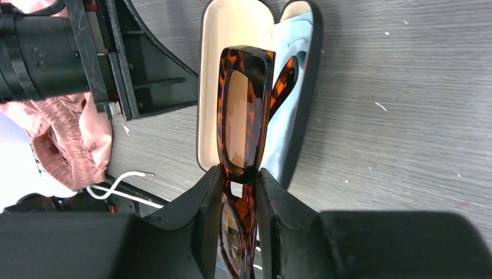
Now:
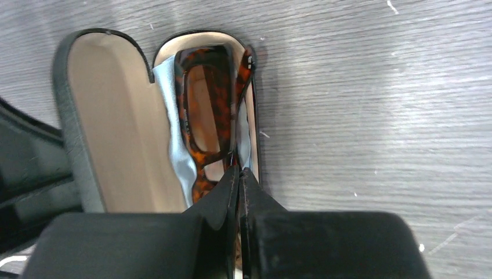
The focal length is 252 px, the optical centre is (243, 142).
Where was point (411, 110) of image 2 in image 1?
out of view
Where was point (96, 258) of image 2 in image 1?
on the gripper
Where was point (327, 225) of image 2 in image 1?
on the gripper
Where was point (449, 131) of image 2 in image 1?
out of view
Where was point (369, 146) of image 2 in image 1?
[484, 131]
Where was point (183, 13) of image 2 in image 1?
out of view
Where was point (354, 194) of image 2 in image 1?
[454, 172]
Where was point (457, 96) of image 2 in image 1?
out of view
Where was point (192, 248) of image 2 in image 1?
on the gripper
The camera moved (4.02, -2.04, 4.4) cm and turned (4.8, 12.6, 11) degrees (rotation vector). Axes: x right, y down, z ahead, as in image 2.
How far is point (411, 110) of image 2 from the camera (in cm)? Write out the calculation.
Same point in image 1: out of view, so can't triangulate
Depth by eye ≈ 13.4 cm
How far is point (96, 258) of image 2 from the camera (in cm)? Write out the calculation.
Same point in image 1: it moves with the camera, so can't triangulate
Depth by eye ≈ 3.1 cm
